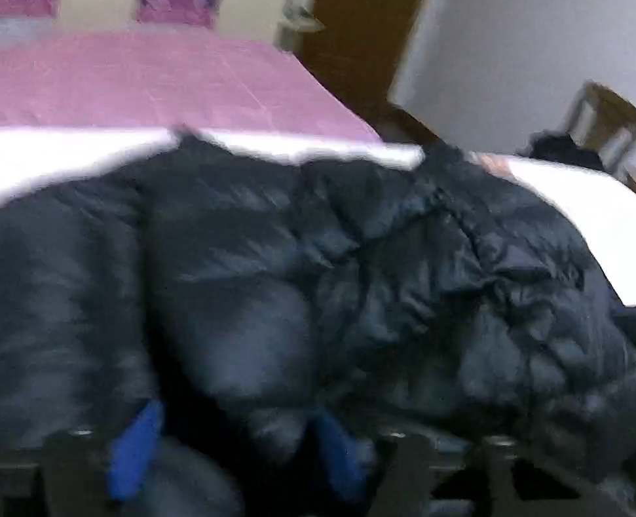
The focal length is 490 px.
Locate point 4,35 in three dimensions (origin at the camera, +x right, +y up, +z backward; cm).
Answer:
(-120.6, 93.9, -152.9)

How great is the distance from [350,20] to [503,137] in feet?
3.652

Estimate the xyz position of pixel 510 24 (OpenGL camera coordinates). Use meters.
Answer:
(1.135, 1.345, -2.443)

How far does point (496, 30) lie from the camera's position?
2.538 metres

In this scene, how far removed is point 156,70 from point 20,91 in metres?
0.455

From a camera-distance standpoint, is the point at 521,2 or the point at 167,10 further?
the point at 521,2

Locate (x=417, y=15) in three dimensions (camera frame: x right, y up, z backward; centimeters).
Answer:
(68.7, 158.3, -288.8)

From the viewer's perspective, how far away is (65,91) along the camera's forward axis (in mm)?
1104

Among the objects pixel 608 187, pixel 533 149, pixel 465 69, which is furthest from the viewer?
pixel 465 69

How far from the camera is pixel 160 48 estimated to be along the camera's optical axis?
164.6 cm

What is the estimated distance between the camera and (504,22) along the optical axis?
8.110 feet

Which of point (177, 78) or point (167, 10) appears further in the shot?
point (167, 10)

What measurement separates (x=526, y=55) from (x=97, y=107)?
90.28 inches

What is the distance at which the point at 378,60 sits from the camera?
2.965 meters

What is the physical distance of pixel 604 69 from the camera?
78.74 inches

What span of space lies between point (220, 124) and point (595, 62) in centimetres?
198.6

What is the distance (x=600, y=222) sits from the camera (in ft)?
2.161

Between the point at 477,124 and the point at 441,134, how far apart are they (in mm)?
311

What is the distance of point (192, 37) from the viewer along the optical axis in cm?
186.6

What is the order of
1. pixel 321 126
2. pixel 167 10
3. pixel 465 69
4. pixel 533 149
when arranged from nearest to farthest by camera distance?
pixel 321 126 < pixel 167 10 < pixel 533 149 < pixel 465 69

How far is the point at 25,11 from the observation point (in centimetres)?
152.9

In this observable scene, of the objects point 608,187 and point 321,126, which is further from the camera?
point 321,126

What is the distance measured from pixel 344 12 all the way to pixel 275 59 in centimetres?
110.3
